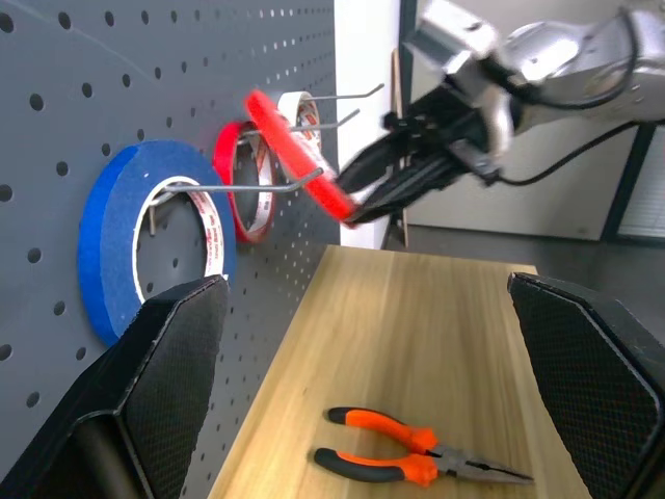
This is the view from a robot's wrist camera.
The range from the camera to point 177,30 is 0.23 m.
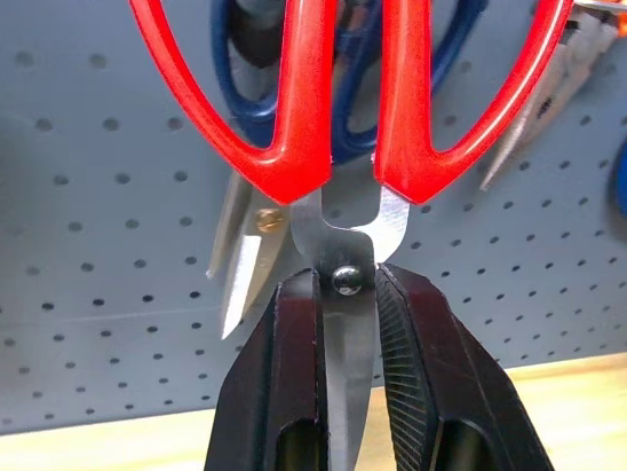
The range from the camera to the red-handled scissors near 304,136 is 0.08 m.
